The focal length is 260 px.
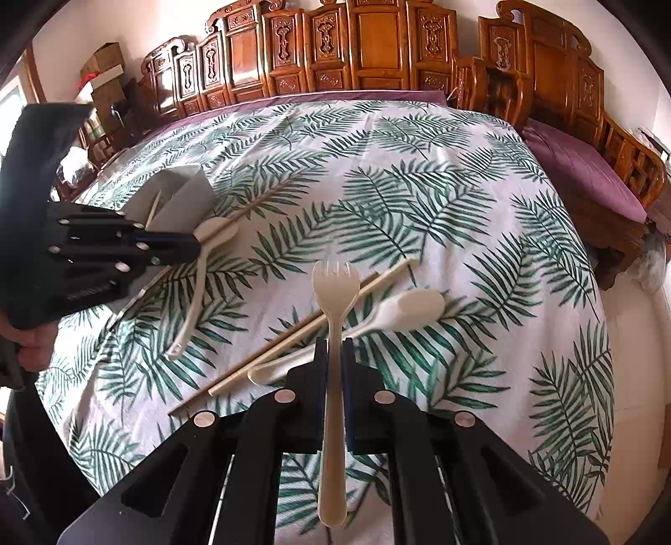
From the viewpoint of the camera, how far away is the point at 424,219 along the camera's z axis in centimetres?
24.2

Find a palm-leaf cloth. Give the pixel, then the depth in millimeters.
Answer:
(420,188), 268 millimeters

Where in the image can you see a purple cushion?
[579,167]

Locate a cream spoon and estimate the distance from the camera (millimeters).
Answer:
[403,312], 170 millimeters

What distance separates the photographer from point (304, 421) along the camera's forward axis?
7.2 cm

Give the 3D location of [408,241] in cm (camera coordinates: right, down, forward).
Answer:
(6.8, -3.8, 22.7)

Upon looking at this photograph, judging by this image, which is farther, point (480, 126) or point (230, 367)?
point (480, 126)

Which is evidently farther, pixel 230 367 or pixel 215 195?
pixel 215 195

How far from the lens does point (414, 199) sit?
0.857ft

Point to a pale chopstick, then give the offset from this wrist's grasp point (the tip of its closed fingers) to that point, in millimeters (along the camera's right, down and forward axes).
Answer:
(310, 327), offset (-18, -4, 59)

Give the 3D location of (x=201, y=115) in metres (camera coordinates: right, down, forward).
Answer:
(-0.762, -0.968, 1.114)

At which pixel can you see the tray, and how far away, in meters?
[180, 193], 0.244 meters

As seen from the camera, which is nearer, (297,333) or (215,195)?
(297,333)

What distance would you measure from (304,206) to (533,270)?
247 millimetres

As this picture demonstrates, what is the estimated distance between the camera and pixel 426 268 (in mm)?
208

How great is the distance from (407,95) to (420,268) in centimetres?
98.4

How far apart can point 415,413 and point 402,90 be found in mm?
1246

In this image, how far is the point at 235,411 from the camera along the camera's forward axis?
15.8 cm

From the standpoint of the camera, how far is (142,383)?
173 mm

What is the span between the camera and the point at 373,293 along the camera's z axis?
0.201m

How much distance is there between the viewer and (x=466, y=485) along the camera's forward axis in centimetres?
4.4

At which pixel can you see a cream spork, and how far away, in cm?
(335, 289), 14.0 cm

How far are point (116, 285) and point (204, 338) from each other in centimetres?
10.9
